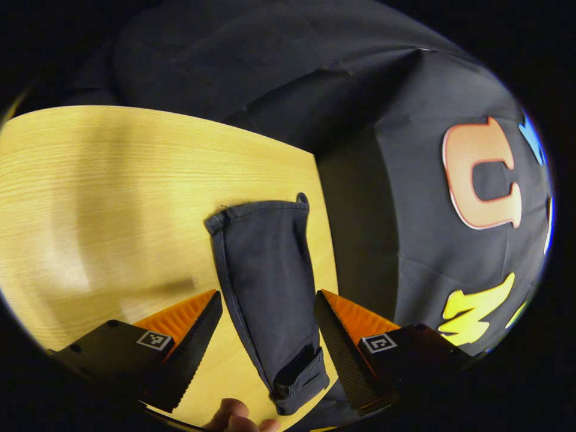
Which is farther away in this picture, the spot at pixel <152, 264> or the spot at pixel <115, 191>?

the spot at pixel <152, 264>

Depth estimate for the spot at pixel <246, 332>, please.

~0.273 m

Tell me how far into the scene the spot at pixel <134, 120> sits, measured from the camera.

~0.168 m

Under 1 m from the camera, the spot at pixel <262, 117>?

yes

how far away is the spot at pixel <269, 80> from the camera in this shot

~0.483 m

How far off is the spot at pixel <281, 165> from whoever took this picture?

~0.487 m

